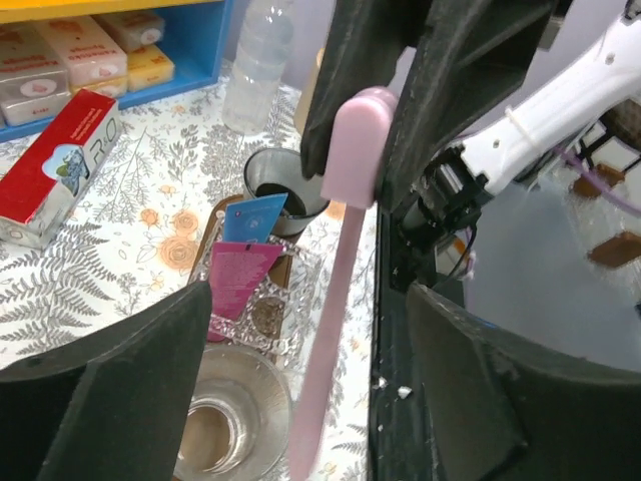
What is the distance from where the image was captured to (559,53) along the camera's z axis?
0.595 meters

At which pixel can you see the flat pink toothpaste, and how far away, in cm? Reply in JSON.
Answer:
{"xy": [240, 283], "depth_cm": 27.8}

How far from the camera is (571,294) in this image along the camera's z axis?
0.639 meters

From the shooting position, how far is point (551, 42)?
0.439 ft

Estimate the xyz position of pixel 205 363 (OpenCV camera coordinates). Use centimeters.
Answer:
(-7.0, 7.8, 25.8)

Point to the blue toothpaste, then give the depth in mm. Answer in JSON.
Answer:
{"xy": [255, 215], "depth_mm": 284}

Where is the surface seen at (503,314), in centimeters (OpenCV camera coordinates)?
(27.3, 10.0, 55.8)

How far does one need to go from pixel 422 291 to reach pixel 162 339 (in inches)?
3.36

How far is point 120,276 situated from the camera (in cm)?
39.2

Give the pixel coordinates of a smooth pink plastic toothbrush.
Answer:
(336, 291)

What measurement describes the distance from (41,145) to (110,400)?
0.400 metres

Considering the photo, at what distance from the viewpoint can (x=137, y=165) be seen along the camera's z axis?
46.8 cm

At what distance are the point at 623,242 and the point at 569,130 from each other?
1.332 feet

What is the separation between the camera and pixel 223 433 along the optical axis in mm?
291

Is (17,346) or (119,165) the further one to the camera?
(119,165)

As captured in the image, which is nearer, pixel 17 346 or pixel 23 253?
pixel 17 346

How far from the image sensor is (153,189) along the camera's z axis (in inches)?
18.04

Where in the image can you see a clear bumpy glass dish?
[280,313]

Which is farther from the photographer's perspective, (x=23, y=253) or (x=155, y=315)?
(x=23, y=253)

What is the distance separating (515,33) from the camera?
0.111 metres

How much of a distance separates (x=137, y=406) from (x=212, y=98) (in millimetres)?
559
